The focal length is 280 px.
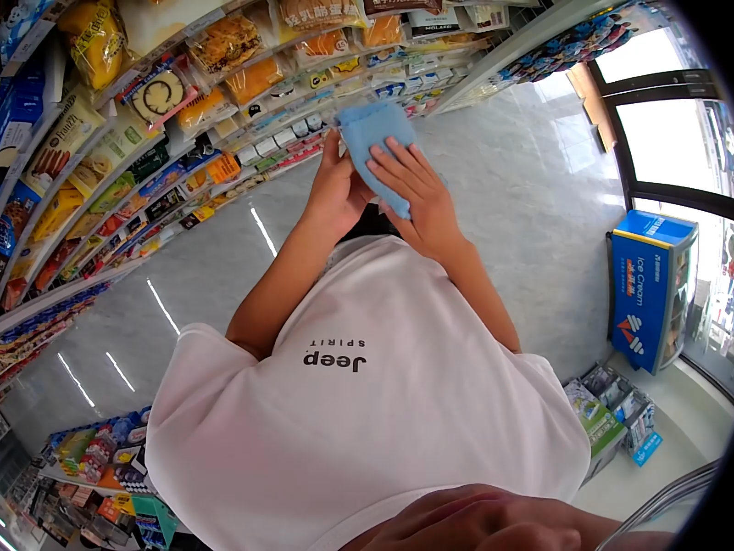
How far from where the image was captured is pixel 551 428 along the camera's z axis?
199 millimetres

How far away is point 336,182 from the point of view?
0.331 meters

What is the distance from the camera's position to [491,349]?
0.865 feet

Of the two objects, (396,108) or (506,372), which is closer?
(506,372)

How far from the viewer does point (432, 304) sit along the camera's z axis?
1.076 ft

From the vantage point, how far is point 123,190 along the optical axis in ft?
1.506

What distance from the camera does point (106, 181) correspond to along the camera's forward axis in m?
0.362

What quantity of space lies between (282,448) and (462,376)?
0.522ft

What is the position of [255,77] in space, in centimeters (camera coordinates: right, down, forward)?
(-20.4, -39.3, 42.2)

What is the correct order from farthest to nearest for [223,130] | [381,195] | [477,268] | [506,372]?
[223,130] → [477,268] → [381,195] → [506,372]

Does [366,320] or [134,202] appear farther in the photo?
[134,202]

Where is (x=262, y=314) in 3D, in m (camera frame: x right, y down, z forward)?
(-0.135, 0.052, 0.347)

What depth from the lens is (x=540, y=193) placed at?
1526 mm

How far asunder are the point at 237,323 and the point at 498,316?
0.390 m

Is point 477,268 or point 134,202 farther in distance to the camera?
point 134,202

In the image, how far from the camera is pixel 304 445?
152 mm

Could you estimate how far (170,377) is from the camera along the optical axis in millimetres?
197

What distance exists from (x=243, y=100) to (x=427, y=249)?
17.83 inches

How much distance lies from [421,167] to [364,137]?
81 mm

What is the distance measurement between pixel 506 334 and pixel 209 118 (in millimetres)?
680

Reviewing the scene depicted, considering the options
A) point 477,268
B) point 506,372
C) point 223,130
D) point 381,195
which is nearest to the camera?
point 506,372

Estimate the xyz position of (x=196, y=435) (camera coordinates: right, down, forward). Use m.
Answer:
(-0.114, 0.111, 0.144)

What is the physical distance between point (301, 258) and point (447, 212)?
7.70 inches
